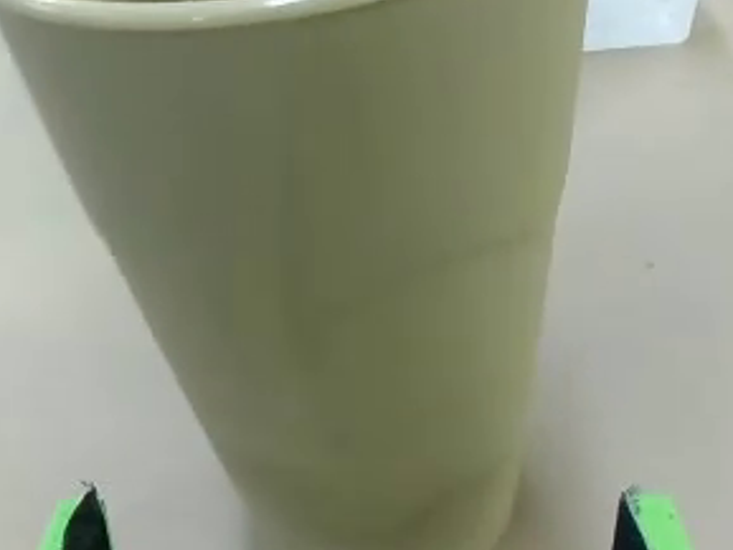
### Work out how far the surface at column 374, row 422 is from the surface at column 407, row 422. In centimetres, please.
0.6cm

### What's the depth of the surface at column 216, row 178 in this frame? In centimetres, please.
10.5cm

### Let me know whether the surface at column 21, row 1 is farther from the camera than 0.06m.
yes

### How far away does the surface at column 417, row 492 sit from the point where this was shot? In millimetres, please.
165mm

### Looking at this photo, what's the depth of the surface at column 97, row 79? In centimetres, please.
9.7cm

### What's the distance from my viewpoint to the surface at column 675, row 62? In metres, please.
0.346m

